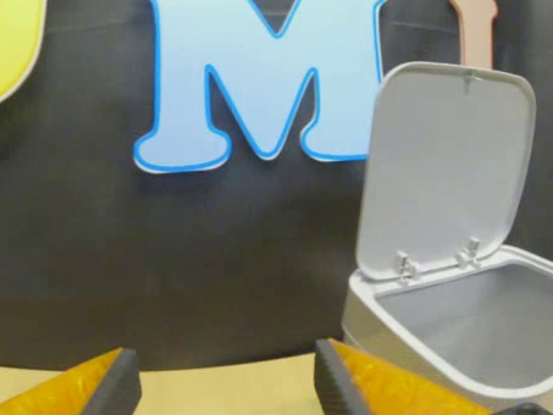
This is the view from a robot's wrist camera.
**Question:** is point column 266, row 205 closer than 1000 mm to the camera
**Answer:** yes

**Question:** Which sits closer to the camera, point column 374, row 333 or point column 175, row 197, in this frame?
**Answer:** point column 374, row 333

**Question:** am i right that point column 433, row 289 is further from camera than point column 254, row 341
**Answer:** no

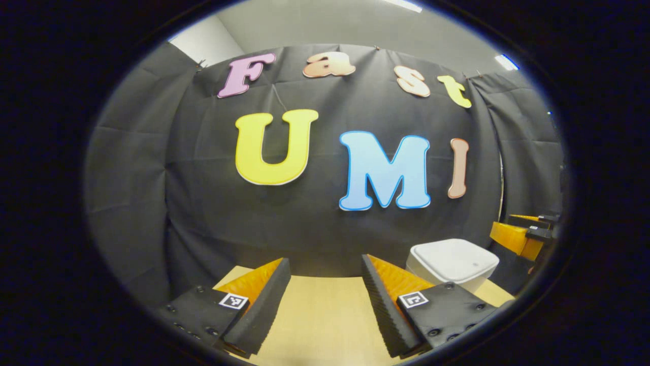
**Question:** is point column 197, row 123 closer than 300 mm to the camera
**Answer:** no

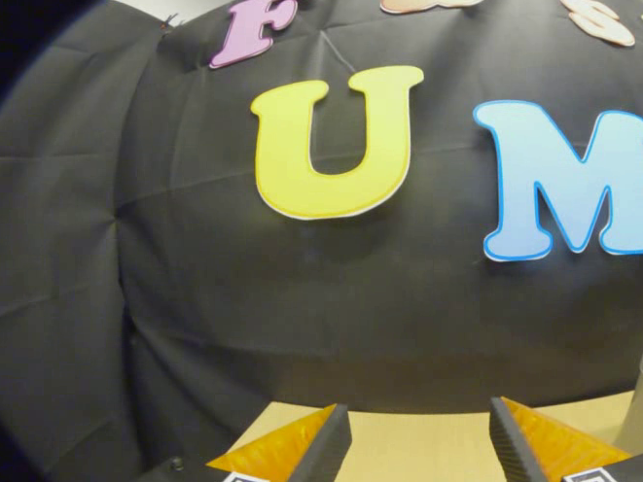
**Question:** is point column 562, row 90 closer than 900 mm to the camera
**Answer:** yes

